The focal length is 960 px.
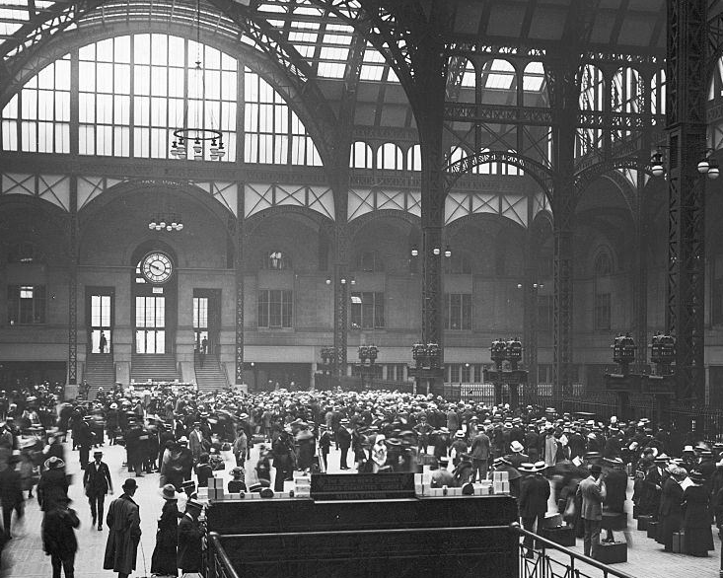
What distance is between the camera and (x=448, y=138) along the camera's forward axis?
2088 inches

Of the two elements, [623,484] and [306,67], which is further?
[306,67]

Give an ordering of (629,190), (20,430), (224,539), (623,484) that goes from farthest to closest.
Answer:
1. (629,190)
2. (20,430)
3. (623,484)
4. (224,539)

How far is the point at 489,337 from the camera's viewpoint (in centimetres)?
5668

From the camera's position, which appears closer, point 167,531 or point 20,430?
point 167,531

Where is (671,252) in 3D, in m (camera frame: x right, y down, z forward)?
(7.29, -0.85, 22.78)

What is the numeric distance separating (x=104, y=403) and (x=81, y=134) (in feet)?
67.1

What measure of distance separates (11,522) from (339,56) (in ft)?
123

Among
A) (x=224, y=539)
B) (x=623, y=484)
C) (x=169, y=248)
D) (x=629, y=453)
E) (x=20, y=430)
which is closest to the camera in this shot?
(x=224, y=539)

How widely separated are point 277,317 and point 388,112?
1304 centimetres

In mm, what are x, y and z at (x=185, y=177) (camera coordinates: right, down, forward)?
(-9377, -5981, 51195)

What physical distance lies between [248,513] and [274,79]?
42.1 meters

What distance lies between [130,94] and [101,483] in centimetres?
3700

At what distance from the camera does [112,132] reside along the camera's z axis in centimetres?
5115

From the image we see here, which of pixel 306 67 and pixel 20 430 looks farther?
pixel 306 67

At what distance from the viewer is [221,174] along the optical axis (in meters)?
51.7

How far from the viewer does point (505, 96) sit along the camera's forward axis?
52.0 metres

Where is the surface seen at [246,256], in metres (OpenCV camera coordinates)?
(-6.53, -1.82, 54.36)

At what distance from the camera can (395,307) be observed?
56006 mm

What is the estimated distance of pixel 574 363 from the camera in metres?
53.7

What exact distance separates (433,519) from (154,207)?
139 ft

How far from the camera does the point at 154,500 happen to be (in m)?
20.4

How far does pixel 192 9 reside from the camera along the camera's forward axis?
159 feet
